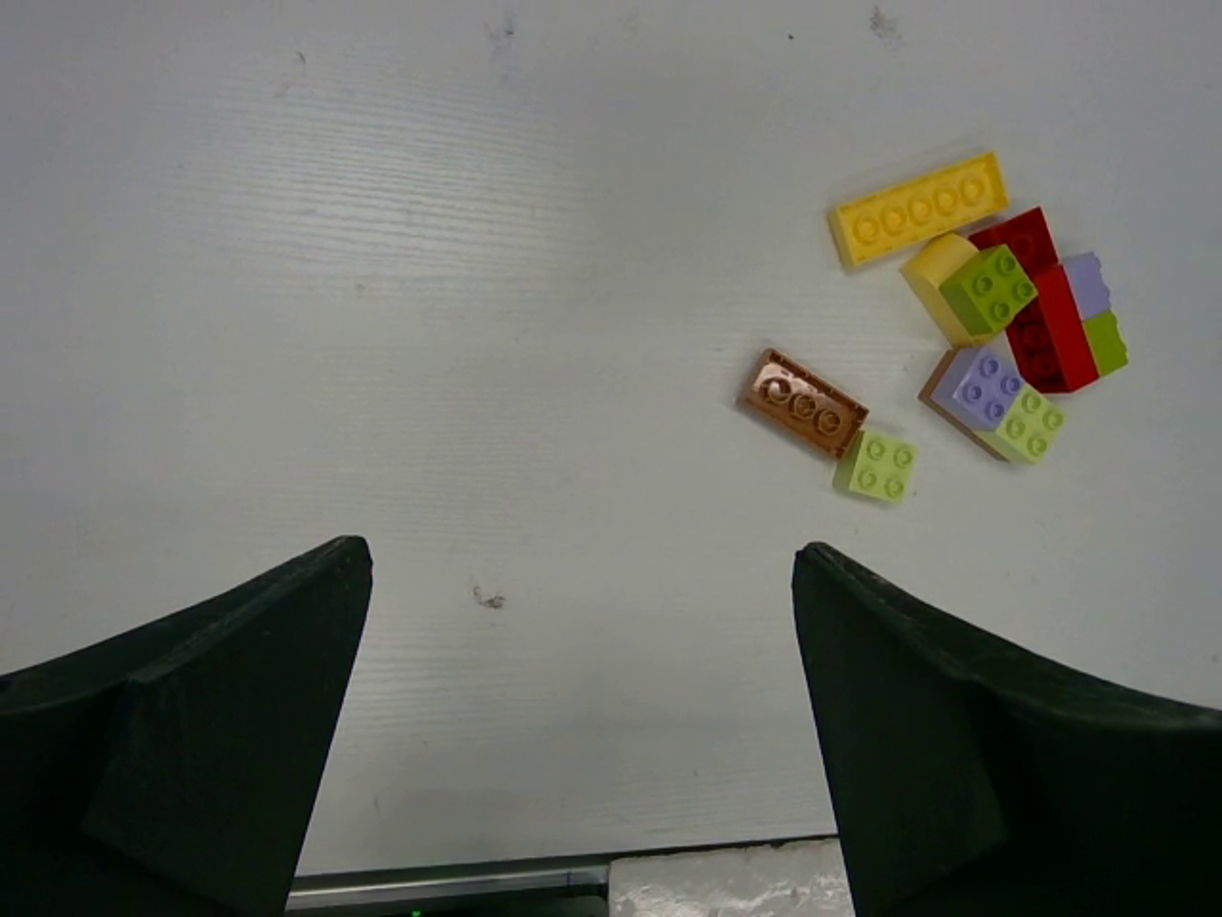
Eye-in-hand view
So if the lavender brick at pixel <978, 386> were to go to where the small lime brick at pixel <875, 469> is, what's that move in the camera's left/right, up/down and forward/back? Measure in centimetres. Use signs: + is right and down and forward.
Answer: (-4.9, +4.1, +0.8)
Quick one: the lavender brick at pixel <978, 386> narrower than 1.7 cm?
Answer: no
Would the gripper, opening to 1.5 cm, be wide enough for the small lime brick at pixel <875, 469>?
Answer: no
